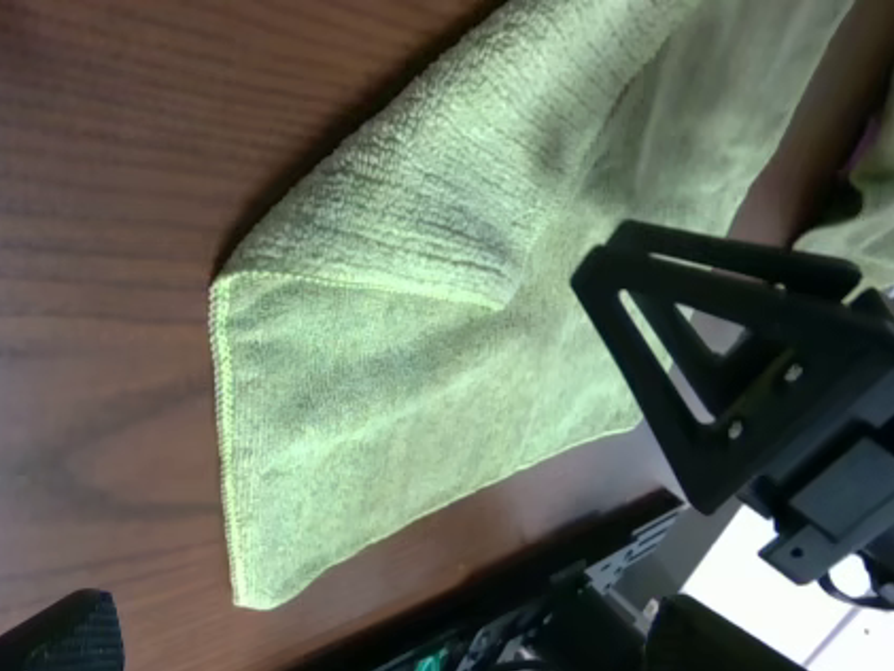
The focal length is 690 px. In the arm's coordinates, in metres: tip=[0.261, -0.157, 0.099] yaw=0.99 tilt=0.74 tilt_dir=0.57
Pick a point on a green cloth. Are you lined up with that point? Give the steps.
Green cloth: at (417, 372)
Going straight down, the gripper lands at: (65, 273)
Error right in the picture ≈ 0.109 m
Error up in the picture ≈ -0.085 m
Picture right, in the arm's axes = (cos(yaw), sin(yaw)) = (cos(0.99), sin(0.99)) = (0.549, 0.836)
Picture up, in the arm's axes = (-sin(yaw), cos(yaw)) = (-0.836, 0.549)
Move = error right · picture right + error up · picture up = 0.109 · (0.549, 0.836) + (-0.085) · (-0.836, 0.549) = (0.131, 0.044) m
Goal = tip + move = (0.261, -0.157) + (0.131, 0.044) = (0.392, -0.113) m
Distance to move = √(0.131² + 0.044²) = 0.138 m
Lined up (within 0.02 m)? 0.138 ≥ 0.02, so no
